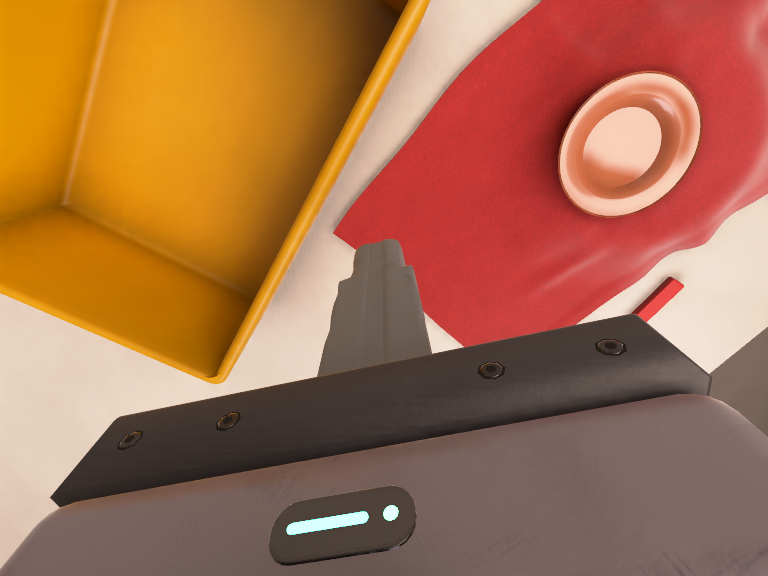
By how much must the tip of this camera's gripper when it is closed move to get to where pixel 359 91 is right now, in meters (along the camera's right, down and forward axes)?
(-0.018, -0.137, 0.100)

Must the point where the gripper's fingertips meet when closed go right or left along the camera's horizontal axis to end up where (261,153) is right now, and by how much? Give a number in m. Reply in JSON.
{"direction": "left", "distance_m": 0.098}

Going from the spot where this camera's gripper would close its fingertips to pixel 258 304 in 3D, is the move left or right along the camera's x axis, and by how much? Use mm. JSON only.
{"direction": "left", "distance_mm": 79}

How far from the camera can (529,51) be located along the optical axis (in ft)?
0.91

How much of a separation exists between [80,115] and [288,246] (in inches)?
8.62

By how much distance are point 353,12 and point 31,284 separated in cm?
28.3

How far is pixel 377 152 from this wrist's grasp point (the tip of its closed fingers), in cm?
16.2

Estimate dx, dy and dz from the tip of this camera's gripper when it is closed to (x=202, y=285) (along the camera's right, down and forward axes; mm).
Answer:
(-162, 9, 154)

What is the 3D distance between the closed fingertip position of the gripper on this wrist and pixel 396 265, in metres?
0.04

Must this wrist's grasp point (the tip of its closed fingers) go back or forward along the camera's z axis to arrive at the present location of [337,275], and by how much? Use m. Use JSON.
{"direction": "forward", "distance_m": 0.176}

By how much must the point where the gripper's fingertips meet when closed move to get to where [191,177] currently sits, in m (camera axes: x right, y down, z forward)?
(-0.159, -0.080, 0.129)

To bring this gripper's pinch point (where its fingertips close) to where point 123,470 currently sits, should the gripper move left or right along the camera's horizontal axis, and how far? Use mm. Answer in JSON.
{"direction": "left", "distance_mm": 46}

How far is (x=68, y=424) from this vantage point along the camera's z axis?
451 mm

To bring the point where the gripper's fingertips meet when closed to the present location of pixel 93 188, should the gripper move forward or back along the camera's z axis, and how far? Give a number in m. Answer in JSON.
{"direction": "forward", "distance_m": 0.134}

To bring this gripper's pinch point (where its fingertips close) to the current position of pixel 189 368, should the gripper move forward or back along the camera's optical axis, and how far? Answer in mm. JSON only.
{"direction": "forward", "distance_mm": 78}

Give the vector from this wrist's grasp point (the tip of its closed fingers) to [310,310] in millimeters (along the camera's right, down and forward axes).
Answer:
(-73, 34, 194)

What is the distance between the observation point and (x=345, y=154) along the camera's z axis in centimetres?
20.1

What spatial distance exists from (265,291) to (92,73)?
0.718 ft

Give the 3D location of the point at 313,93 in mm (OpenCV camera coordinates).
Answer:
(-53, -147, 286)

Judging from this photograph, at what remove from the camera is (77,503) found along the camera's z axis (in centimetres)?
6.3
